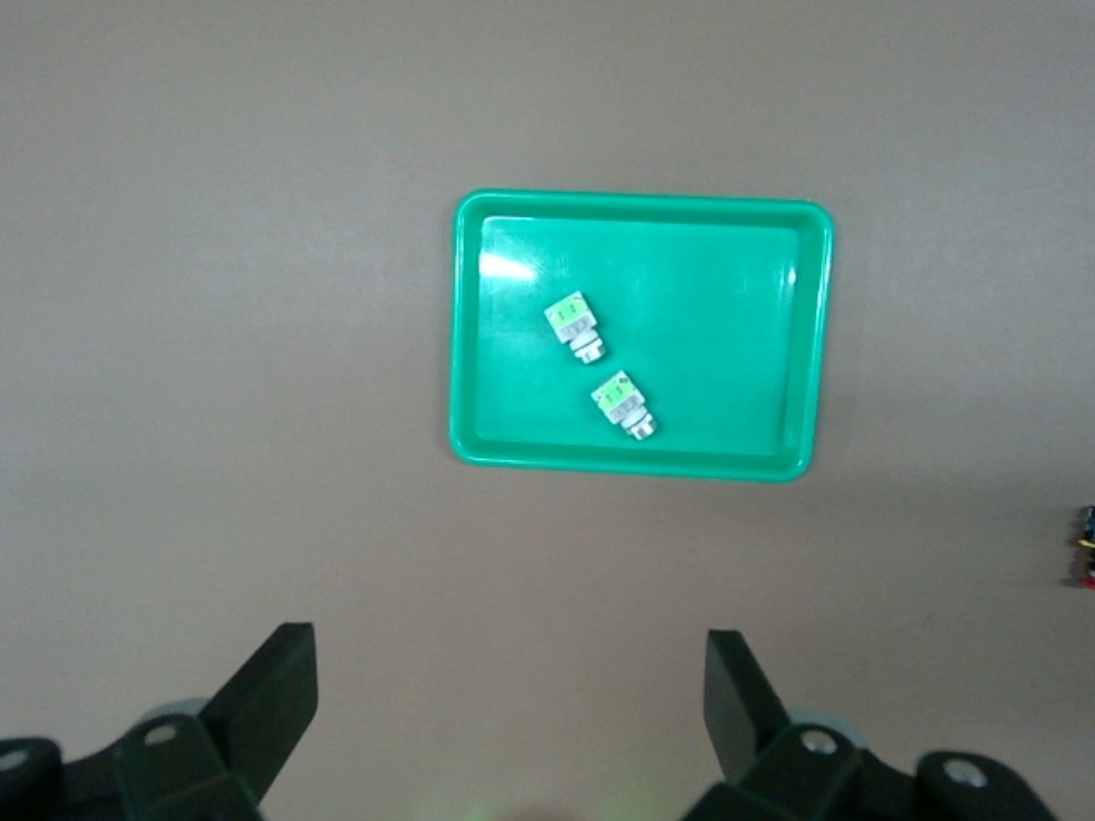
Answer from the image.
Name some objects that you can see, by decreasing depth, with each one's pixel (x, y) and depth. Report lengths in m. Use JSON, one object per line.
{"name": "green plastic tray", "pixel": [716, 308], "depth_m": 0.618}
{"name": "white green connector", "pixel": [620, 399], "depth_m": 0.610}
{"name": "white green connector", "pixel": [572, 320], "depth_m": 0.598}

